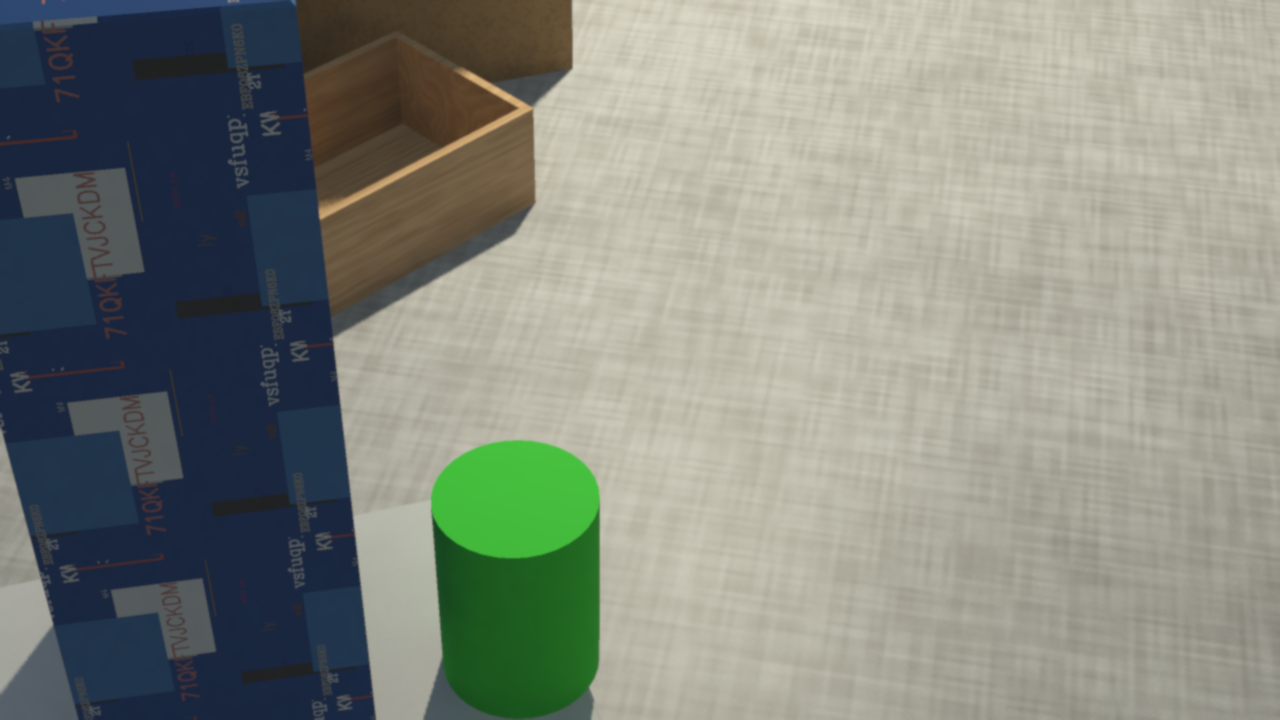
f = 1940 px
From the cylinder @ (518, 577) to the spot at pixel (490, 0) it is 45 cm.
Between the spot at pixel (490, 0) and the cylinder @ (518, 577), the nearer to the camera turns out to be the cylinder @ (518, 577).
The camera is separated from the spot at pixel (115, 694) by 43 cm.
From the viewpoint of this photo, the spot at pixel (1179, 177) is 80 cm away.
